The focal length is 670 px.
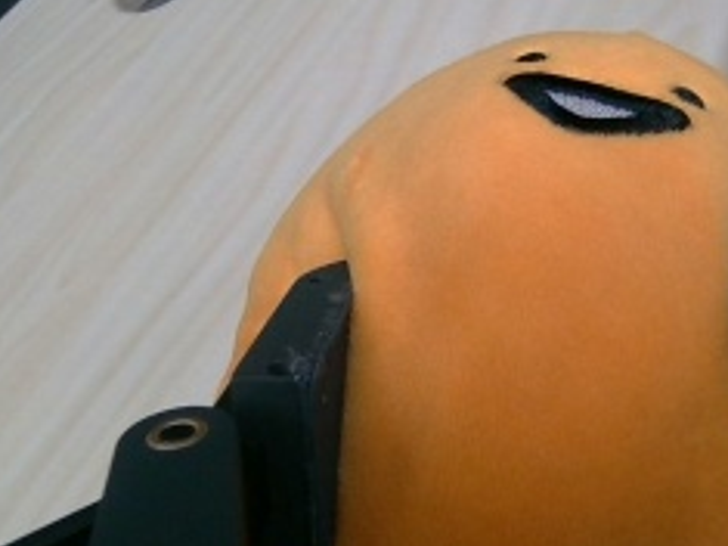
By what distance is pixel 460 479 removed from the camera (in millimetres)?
82

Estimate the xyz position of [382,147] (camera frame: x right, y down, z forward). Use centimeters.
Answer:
(0.4, -2.4, 13.2)

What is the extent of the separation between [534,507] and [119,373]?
207mm

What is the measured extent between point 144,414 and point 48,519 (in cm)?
4.3

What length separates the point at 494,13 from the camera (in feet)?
0.912

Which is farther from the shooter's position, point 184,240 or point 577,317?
point 184,240

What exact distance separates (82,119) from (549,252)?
302mm

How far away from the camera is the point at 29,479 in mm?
248

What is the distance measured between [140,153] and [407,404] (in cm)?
25.6

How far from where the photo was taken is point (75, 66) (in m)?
0.364

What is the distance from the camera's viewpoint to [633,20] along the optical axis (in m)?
0.250

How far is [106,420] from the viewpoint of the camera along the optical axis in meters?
0.248

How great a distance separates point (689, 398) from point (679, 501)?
0.50 inches

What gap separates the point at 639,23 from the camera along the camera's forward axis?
0.813ft

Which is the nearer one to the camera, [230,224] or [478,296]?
[478,296]

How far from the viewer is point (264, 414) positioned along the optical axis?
73 mm

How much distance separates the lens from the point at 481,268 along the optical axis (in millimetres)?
91

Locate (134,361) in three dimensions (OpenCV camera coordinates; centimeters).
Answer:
(-8.0, 3.1, 25.6)

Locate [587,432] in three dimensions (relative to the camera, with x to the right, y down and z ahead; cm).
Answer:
(2.7, 1.9, 7.9)

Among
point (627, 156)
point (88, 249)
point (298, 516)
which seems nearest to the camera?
point (298, 516)

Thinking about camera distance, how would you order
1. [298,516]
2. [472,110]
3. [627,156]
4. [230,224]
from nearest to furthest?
[298,516] → [627,156] → [472,110] → [230,224]

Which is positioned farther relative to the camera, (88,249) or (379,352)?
(88,249)

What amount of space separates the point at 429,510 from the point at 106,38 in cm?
34.9
